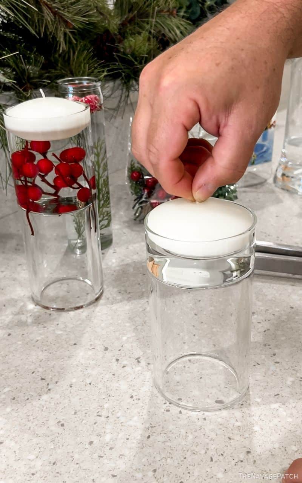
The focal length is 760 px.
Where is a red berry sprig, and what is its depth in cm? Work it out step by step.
Location: (42, 171)
Endpoints: (12, 169), (95, 185)
Size in pixels = sqrt((95 - 12)^2 + (185 - 169)^2) = 85 px
Actual size: about 7.6 cm
Depth = focal length * actual size / size in pixels = 760 * 7.6 / 85 = 68.0 cm
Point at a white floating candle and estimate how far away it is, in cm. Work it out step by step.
Location: (200, 227)
Endpoints: (146, 226), (251, 227)
Size in pixels = sqrt((251 - 146)^2 + (227 - 226)^2) = 105 px
Actual size: about 7.6 cm
Depth = focal length * actual size / size in pixels = 760 * 7.6 / 105 = 55.0 cm
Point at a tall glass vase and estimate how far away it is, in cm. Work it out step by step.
Location: (56, 200)
Endpoints: (43, 98), (69, 308)
Size in pixels = sqrt((69 - 43)^2 + (308 - 98)^2) = 212 px
Actual size: about 19.6 cm
Depth = focal length * actual size / size in pixels = 760 * 19.6 / 212 = 70.3 cm
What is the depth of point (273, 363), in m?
0.629
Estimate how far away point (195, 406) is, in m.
0.591
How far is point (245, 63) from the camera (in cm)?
49.5
